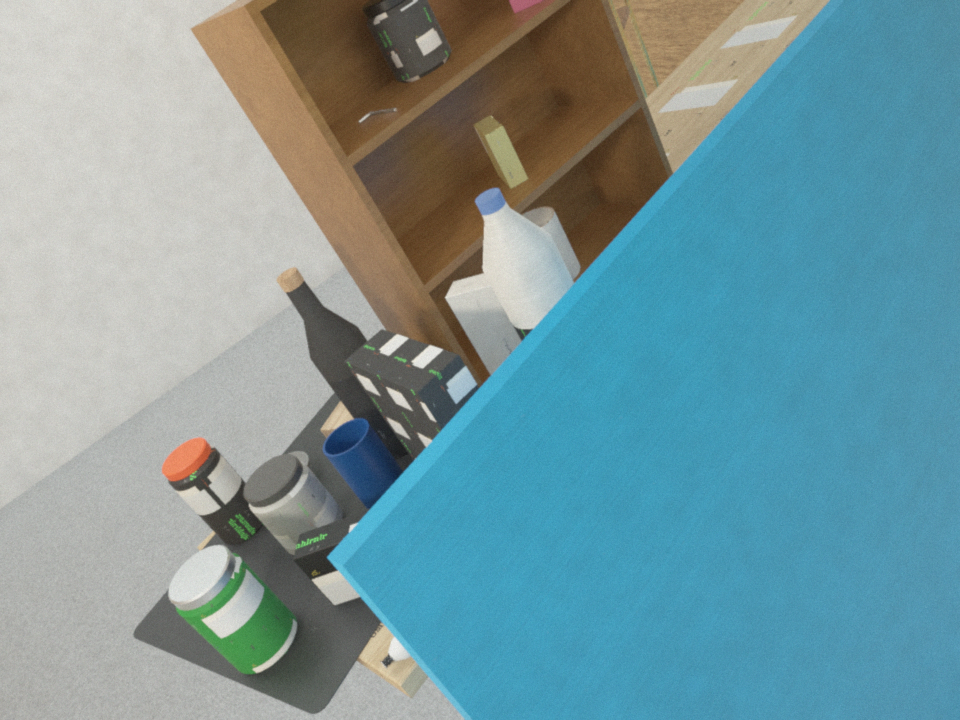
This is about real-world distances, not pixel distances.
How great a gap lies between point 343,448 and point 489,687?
1.634ft

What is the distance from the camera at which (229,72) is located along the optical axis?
3.340 ft

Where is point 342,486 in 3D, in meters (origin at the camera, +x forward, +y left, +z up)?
(1.172, 0.195, -0.179)

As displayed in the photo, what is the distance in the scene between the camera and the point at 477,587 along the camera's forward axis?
62.9 centimetres

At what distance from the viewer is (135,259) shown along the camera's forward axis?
13.294 feet

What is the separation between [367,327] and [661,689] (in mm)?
3111

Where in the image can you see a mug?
(362, 460)

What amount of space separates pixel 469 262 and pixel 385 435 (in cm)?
33.9

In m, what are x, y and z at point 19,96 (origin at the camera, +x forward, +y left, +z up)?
(3.635, 2.025, 1.159)

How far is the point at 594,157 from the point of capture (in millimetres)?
1396

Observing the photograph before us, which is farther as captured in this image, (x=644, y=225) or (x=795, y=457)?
(x=795, y=457)

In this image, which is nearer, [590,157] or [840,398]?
[840,398]

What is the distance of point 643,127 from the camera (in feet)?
4.15

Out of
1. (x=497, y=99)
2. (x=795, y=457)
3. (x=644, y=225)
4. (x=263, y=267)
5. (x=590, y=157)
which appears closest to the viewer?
(x=644, y=225)

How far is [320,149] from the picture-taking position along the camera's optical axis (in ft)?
3.21

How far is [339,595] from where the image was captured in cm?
97.4

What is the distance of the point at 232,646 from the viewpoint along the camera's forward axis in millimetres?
921

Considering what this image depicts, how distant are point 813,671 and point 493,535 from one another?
62.5cm
